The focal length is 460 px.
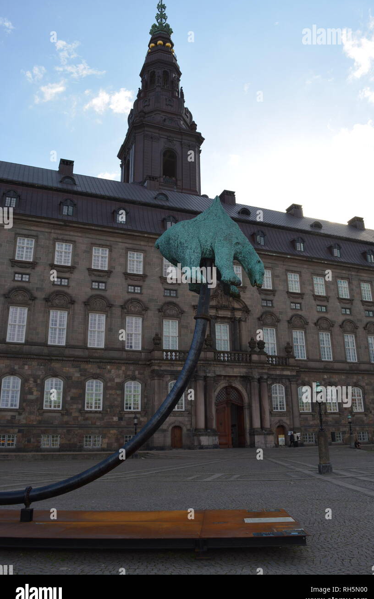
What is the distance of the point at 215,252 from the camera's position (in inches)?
356

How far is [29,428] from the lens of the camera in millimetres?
30681

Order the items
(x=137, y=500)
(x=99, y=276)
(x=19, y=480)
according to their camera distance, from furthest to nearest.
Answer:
(x=99, y=276), (x=19, y=480), (x=137, y=500)

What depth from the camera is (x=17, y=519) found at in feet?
24.8

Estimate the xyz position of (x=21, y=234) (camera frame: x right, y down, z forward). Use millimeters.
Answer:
(-12233, -4827, 34100)

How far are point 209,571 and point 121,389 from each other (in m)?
28.9

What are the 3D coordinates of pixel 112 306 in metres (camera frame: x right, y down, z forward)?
(-5.65, 0.54, 35.25)

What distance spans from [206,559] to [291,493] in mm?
6861

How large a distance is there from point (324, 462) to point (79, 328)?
21351 mm

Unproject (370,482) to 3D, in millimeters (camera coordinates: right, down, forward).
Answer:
(5717, 5715, 14348)

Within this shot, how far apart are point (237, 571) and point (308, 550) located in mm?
1444

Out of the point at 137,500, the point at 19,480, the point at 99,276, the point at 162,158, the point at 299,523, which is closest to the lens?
the point at 299,523

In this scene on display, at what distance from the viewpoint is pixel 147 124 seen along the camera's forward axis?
175 ft

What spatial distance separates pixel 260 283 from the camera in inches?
385

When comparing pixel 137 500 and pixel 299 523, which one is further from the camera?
pixel 137 500

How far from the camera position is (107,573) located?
219 inches

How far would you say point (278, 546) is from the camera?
21.7ft

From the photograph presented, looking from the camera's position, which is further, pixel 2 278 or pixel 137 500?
pixel 2 278

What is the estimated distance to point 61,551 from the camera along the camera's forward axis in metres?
6.50

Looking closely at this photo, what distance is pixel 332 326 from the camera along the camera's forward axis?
42693 millimetres

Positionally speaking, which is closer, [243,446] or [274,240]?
[243,446]

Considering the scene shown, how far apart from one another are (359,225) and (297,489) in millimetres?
47923
